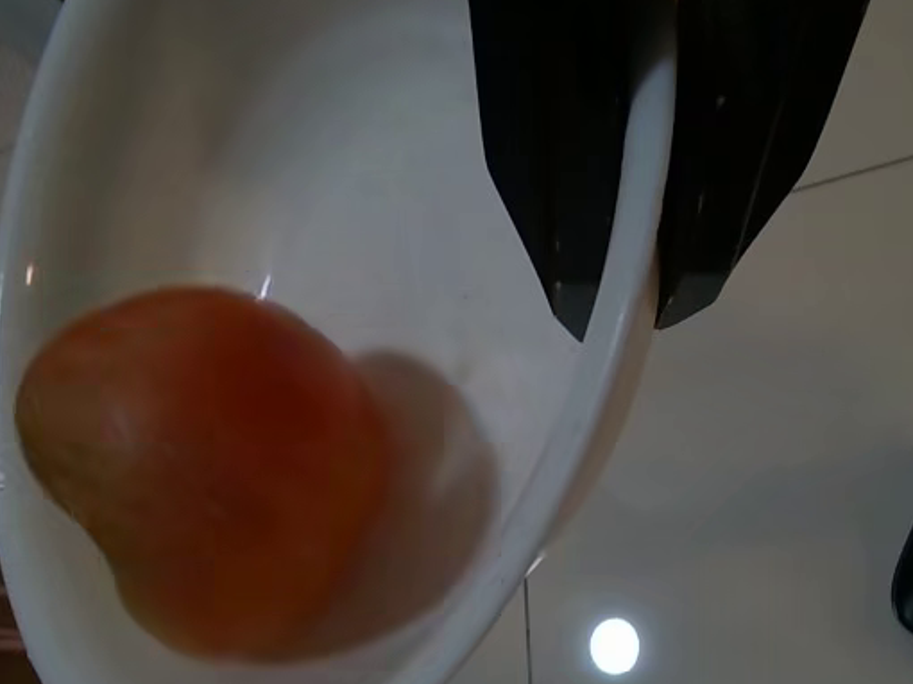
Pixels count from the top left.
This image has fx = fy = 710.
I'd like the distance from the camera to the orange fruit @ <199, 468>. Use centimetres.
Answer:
Looks like 11.0 centimetres.
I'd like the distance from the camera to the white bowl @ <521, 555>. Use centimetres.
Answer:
Looks like 7.2 centimetres.
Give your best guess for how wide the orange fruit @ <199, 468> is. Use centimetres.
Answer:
It's about 5.0 centimetres across.
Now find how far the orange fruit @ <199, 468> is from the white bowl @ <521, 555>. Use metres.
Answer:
That's roughly 0.064 metres.
